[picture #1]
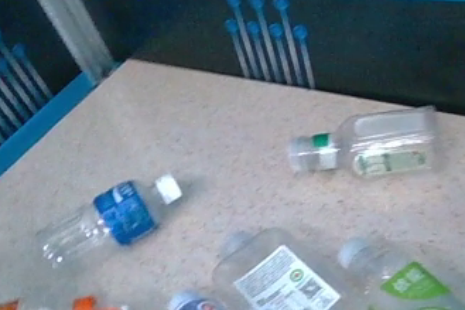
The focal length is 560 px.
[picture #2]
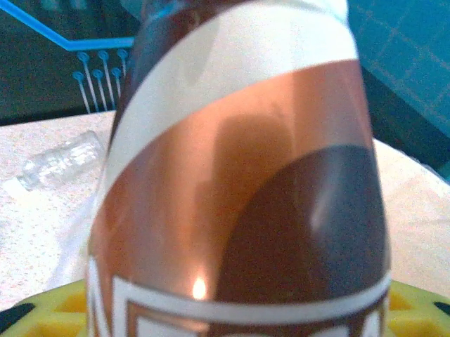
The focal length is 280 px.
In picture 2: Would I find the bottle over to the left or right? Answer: left
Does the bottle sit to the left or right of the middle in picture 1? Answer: right
